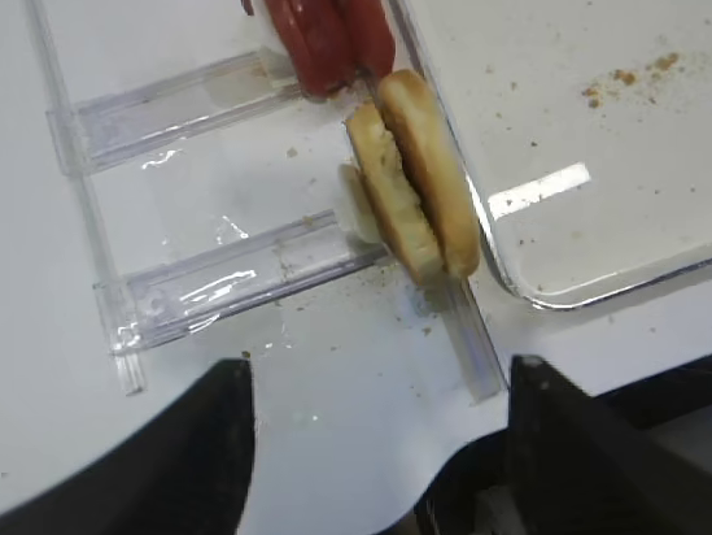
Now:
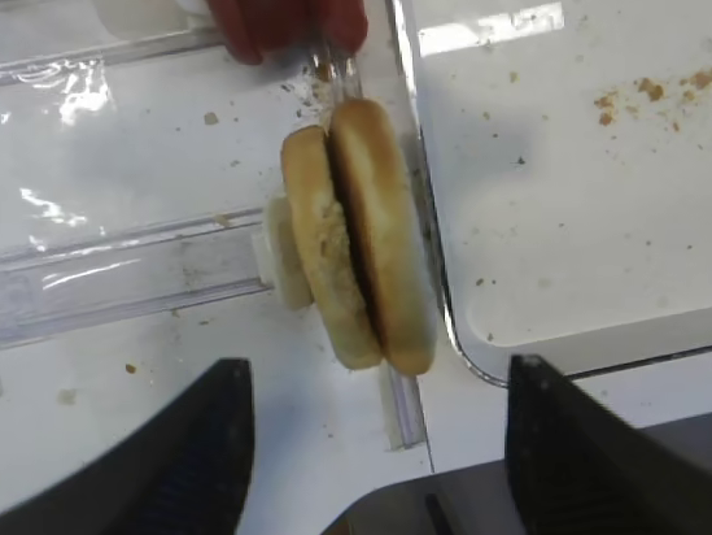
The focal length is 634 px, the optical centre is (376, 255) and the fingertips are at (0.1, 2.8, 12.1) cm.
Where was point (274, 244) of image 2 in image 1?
[348, 194]
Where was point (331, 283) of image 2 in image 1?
[392, 184]
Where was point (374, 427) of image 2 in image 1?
[453, 383]
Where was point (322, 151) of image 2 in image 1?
[374, 108]
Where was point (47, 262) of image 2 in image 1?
[176, 276]
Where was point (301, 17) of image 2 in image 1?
[349, 62]
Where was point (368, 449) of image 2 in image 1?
[452, 404]
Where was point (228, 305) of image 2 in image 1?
[319, 292]
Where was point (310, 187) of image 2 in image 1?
[367, 123]
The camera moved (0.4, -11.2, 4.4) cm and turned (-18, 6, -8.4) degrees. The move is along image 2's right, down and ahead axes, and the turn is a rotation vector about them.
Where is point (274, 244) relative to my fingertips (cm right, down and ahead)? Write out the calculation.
Same point in image 1: (348, 194)
Lens distortion: small
With the camera's turn undone = (348, 194) rotated by (18, -6, 8.4) degrees = (301, -31)
Disparity in y = -31 - 244 = -275 px
Pixels from centre = -31 - 255 = -286 px
Depth = (focal length · move down - pixels from centre · move ahead) / disparity = (634 · (-11.2) - (-286) · 4.4) / (-275) = (-7100.8 - (-1258.4)) / (-275) = -5842.4 / (-275) = 21.2 cm
Right of the camera = (x - centre x) · depth / focal length = (274 - 376) · 21.2 / 634 = -3.4 cm
Down from the camera = (y - centre y) · depth / focal length = (244 - 255) · 21.2 / 634 = -0.4 cm
Offset = (right, down, depth) - fingertips = (-3.4, -0.4, 21.2) - (0.1, 2.8, 12.1) = (-3.5, -3.2, 9.1) cm
Between the fingers? no
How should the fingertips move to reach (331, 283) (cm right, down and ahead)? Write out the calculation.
Same point in image 1: (392, 184)
Lens distortion: small
With the camera's turn undone = (392, 184) rotated by (18, -6, 8.4) degrees = (350, -34)
Disparity in y = -34 - 283 = -317 px
Pixels from centre = -34 - 255 = -289 px
Depth = (focal length · move down - pixels from centre · move ahead) / disparity = (634 · (-11.2) - (-289) · 4.4) / (-317) = (-7100.8 - (-1271.6)) / (-317) = -5829.2 / (-317) = 18.4 cm
Right of the camera = (x - centre x) · depth / focal length = (331 - 376) · 18.4 / 634 = -1.3 cm
Down from the camera = (y - centre y) · depth / focal length = (283 - 255) · 18.4 / 634 = 0.8 cm
Offset = (right, down, depth) - fingertips = (-1.3, 0.8, 18.4) - (0.1, 2.8, 12.1) = (-1.4, -2.0, 6.3) cm
Between the fingers? no
